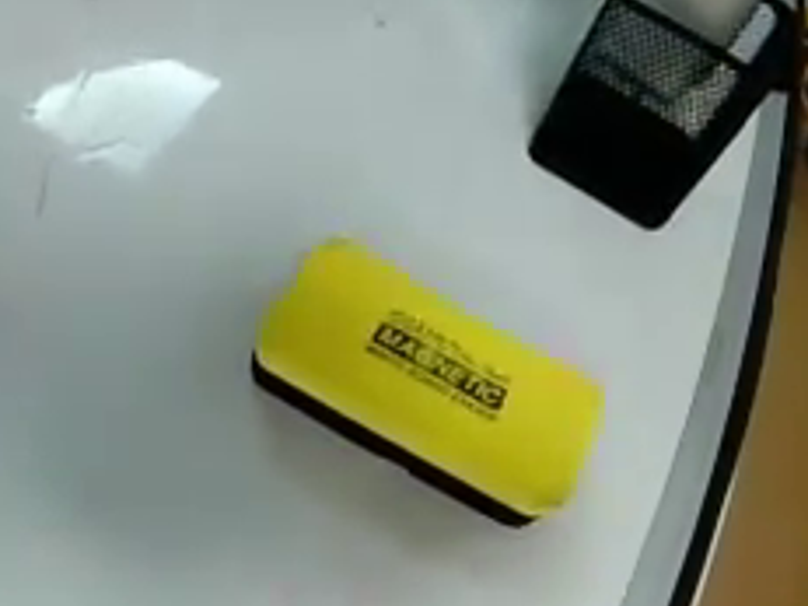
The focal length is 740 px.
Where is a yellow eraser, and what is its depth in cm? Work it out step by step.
Location: (365, 352)
Edge pixels: (276, 297), (580, 471)
Apparent size = √((580 - 276)² + (471 - 297)²) = 350 px
Physical size ≈ 10.9 cm
Distance from the camera = focal length × physical size / apparent size = 740 × 10.9 / 350 = 23.0 cm
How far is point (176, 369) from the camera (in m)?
0.24
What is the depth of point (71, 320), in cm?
24.0
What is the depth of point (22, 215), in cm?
25.5
